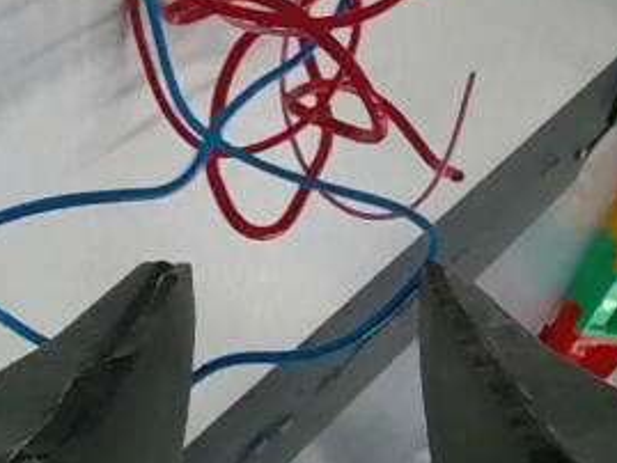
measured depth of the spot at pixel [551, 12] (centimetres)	37
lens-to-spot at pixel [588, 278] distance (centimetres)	100
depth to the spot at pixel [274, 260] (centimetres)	31
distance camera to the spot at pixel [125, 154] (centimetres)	21
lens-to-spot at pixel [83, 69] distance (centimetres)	18
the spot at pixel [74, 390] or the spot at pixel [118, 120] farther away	spot at pixel [118, 120]
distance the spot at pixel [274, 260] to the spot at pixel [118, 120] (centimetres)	12
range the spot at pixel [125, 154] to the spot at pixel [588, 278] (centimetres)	86
